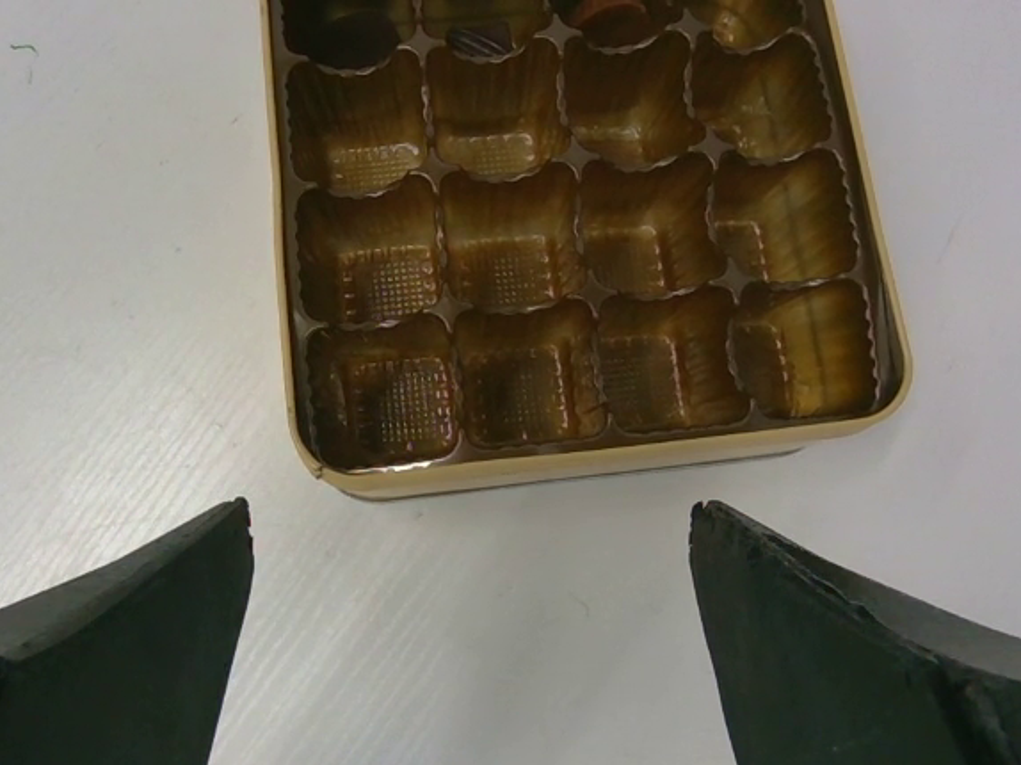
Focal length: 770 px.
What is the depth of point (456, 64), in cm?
24.5
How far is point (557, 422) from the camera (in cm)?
26.7
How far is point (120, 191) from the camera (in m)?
0.28
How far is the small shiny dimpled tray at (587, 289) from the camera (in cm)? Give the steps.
Physical size: about 18.1 cm
Edges: (282, 251), (873, 214)
Size in pixels = sqrt((873 - 282)^2 + (251 - 214)^2) = 592 px
Depth = focal length * physical size / size in pixels = 770 * 18.1 / 592 = 23.5 cm
